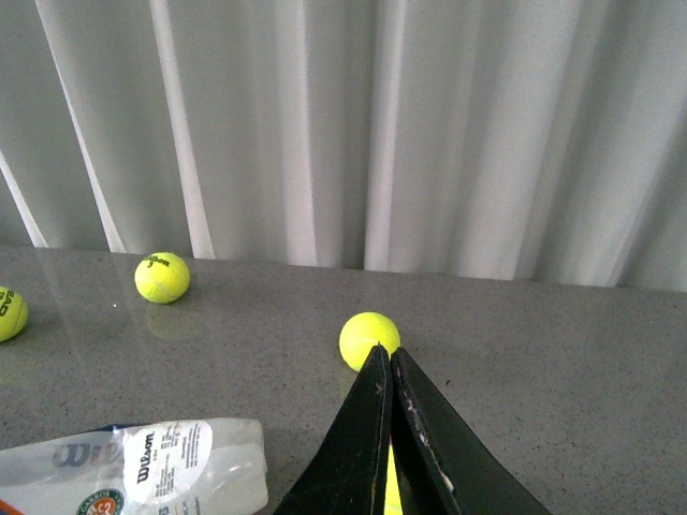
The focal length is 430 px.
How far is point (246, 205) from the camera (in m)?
0.678
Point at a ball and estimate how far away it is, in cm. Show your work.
Pixel: (163, 276)
Opposite edges: (162, 252), (162, 303)
Size in pixels = 303 − 252 = 51 px
Real size ≈ 6.9 cm
Depth = focal length × real size ÷ size in pixels = 430 × 6.9 ÷ 51 = 58.2 cm
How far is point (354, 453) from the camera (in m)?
0.066
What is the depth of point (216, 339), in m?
0.534
